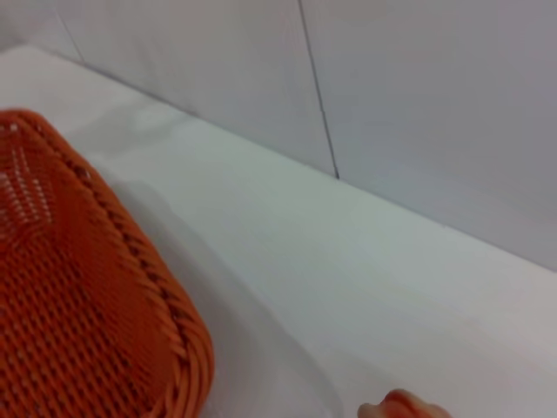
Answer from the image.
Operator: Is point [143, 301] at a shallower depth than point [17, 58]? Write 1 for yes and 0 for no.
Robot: 1
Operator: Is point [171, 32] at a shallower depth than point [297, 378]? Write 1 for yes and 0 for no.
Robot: 0
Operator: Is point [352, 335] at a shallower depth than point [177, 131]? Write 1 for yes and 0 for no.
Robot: 1
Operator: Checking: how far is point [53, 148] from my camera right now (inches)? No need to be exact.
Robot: 13
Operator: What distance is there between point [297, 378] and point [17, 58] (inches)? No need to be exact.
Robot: 24
